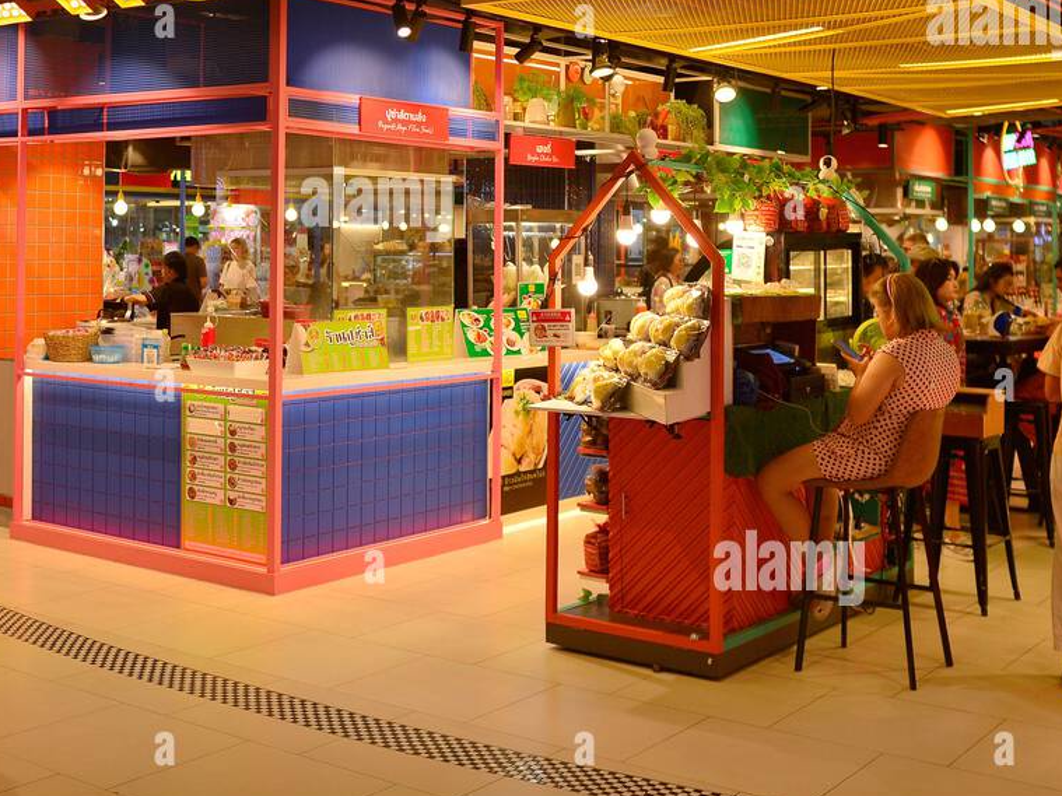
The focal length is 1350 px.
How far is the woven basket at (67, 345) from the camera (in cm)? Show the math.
Endpoints: (43, 340), (96, 340)
Actual span ~ 33.2 cm
Span in the image = 96 - 43 = 53 px
Distance = focal length * actual span / span in the image = 1350 * 33.2 / 53 = 845.7 cm
